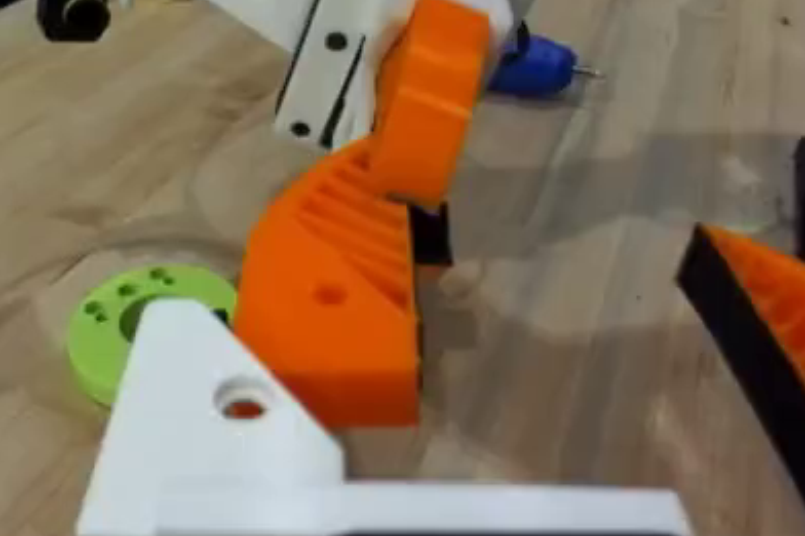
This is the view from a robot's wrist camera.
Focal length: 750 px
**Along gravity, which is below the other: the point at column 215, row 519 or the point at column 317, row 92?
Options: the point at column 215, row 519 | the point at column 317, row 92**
the point at column 317, row 92

